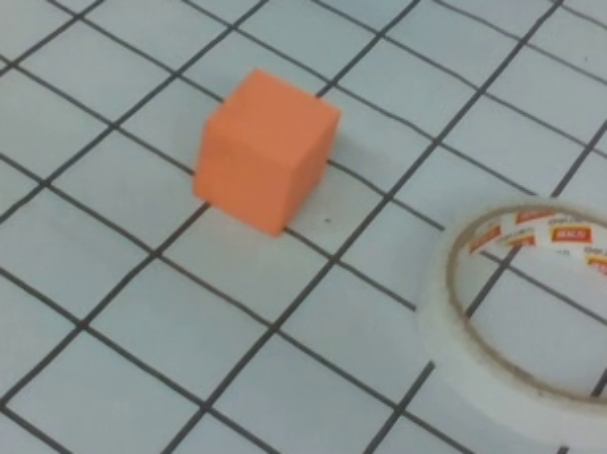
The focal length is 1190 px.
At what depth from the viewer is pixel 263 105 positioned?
412 millimetres

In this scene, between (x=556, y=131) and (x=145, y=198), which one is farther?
(x=556, y=131)

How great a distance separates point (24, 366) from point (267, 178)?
10.3 cm

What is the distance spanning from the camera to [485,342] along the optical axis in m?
0.39

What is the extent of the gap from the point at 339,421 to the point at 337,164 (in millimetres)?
114

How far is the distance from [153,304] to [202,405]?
0.04 metres

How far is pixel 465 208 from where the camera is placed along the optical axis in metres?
0.46

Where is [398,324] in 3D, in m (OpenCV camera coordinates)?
(0.032, 0.034, 0.411)

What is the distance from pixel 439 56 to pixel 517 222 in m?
0.10

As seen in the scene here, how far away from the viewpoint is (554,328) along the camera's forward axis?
0.43 meters

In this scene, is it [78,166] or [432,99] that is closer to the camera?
[78,166]

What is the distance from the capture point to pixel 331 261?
0.42 meters

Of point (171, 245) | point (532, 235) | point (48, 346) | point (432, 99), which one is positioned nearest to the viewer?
point (48, 346)

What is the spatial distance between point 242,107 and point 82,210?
2.63 inches

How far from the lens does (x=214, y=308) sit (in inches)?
15.69

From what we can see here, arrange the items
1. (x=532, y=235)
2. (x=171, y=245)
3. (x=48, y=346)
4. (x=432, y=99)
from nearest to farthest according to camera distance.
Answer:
(x=48, y=346), (x=171, y=245), (x=532, y=235), (x=432, y=99)

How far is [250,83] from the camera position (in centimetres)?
41.7

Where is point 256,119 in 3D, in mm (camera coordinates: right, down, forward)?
(-16, -37, 407)

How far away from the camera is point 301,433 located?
0.38 meters

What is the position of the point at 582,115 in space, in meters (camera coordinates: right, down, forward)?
(0.114, -0.046, 0.505)

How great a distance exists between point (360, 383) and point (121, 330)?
0.263ft

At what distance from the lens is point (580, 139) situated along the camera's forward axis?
49.5 cm

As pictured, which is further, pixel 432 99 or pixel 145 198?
pixel 432 99
